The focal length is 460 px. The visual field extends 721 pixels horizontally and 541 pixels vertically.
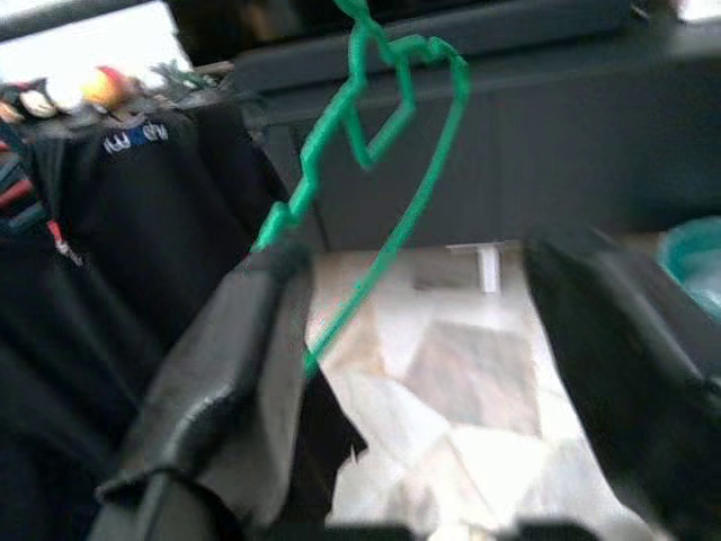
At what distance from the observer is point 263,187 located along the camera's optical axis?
0.428 meters

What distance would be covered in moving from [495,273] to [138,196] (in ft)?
2.504

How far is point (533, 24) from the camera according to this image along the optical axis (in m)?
0.772

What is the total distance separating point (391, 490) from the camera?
73.7 cm

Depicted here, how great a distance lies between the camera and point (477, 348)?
90.3cm

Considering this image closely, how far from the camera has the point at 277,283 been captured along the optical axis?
7.2 centimetres

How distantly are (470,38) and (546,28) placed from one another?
0.426 feet

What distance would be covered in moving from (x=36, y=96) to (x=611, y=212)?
1.382 meters

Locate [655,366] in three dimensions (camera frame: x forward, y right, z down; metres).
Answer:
(0.060, 0.039, 0.014)

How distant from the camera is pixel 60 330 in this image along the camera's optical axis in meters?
0.309

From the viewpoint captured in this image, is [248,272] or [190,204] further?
[190,204]

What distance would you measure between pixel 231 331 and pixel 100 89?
1.313m

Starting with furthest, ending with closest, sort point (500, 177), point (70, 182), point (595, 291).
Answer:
point (500, 177) > point (70, 182) > point (595, 291)

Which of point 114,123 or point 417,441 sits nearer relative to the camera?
point 114,123

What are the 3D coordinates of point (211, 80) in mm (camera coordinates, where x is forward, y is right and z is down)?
(1030, -356, -422)

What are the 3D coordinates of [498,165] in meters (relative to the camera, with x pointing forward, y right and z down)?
(0.763, 0.226, -0.167)

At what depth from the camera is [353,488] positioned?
75.4cm

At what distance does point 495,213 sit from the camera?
2.678ft

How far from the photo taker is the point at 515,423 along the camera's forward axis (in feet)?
2.550

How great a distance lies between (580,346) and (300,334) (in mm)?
49

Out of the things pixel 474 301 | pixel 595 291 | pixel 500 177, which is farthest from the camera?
pixel 474 301

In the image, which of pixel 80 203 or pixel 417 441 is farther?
pixel 417 441
